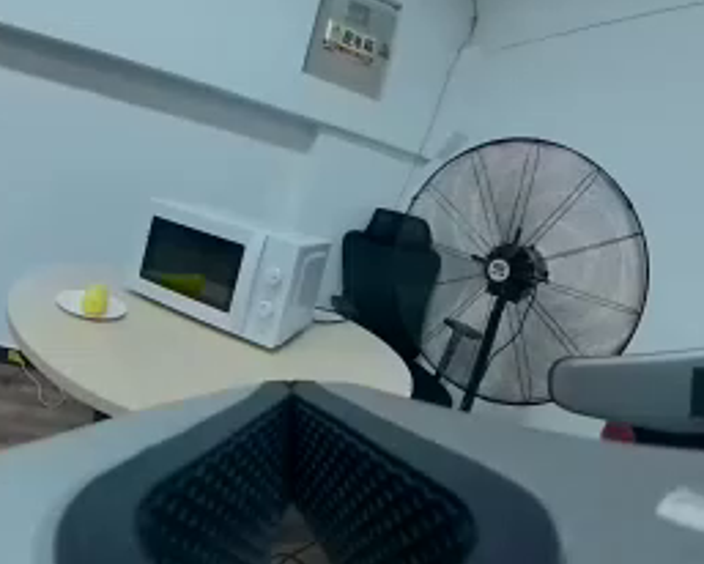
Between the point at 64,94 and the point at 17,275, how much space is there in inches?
32.75

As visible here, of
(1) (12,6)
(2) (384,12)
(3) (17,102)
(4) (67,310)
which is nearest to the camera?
(4) (67,310)

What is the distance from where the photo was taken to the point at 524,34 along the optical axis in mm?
1800

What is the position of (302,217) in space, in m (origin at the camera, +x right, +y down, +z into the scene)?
(-0.236, -0.309, 1.976)

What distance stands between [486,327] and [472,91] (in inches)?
54.59

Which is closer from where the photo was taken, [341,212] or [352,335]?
[352,335]

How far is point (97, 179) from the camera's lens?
152.4cm

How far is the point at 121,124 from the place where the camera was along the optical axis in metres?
1.509

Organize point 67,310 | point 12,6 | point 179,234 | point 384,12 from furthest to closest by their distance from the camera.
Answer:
point 384,12 → point 12,6 → point 179,234 → point 67,310

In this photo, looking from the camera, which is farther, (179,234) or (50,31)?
(50,31)

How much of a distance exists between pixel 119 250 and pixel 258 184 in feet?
2.392

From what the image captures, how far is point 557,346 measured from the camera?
115.0 centimetres

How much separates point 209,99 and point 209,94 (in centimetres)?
2.6

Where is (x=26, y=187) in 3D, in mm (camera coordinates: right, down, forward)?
(-1370, -344, 1381)

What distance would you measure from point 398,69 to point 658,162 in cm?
127.3

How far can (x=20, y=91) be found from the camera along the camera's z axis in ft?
4.090

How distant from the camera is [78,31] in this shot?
1179mm

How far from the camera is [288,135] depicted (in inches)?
75.18

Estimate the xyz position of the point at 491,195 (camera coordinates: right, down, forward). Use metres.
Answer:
(0.425, -0.248, 1.221)

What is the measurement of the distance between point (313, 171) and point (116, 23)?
3.669ft

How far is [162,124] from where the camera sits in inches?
62.92

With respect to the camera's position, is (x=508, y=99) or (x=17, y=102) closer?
(x=17, y=102)

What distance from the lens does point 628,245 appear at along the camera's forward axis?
0.992 m
